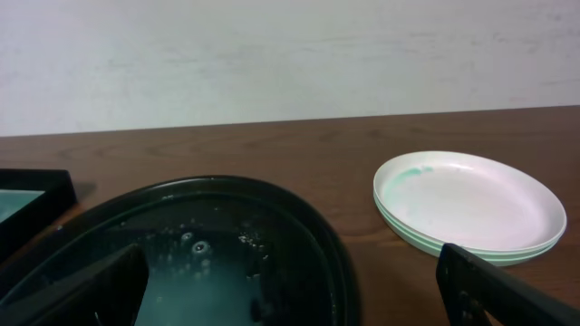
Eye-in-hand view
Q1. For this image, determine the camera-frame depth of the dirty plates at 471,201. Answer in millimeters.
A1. 343 millimeters or so.

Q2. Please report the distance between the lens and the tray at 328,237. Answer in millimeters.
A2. The camera is 304 millimeters from the tray at 328,237.

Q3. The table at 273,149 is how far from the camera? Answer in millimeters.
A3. About 512 millimeters from the camera.

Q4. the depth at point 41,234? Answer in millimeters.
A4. It's roughly 373 millimeters from the lens.

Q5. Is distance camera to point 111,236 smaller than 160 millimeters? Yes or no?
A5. No.

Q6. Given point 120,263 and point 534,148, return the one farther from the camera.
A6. Farther: point 534,148

